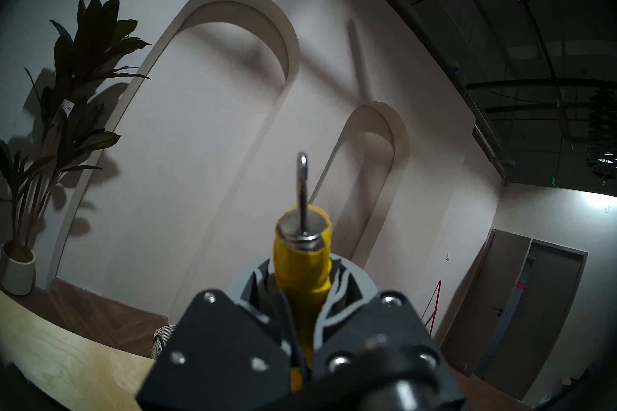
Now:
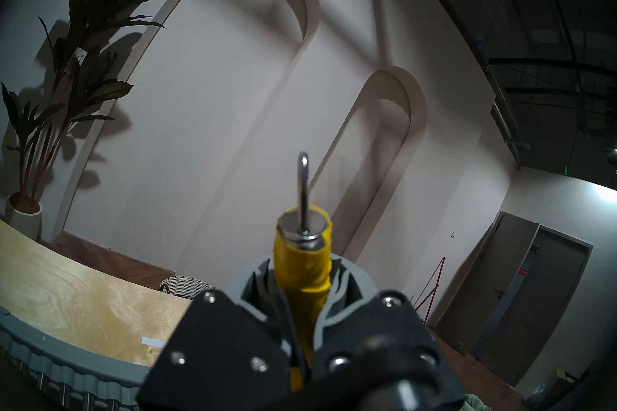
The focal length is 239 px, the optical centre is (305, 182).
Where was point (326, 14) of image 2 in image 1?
[306, 57]
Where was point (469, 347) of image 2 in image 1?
[473, 368]
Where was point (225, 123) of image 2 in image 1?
[213, 165]
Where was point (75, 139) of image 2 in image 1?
[64, 189]
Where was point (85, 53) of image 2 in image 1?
[72, 104]
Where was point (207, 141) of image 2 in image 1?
[196, 184]
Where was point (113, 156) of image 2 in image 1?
[103, 203]
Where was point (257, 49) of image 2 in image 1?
[242, 93]
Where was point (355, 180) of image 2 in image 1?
[344, 211]
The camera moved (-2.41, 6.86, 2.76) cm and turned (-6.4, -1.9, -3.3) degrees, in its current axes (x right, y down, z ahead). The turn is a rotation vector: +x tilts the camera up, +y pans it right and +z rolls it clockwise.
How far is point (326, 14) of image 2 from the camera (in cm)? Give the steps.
Match in image 1: (306, 57)
Lens distortion: too large to triangulate
Depth by eye ≈ 145.3 cm
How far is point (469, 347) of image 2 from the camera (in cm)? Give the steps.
Match in image 1: (473, 368)
Lens distortion: too large to triangulate
Depth by eye ≈ 279.0 cm
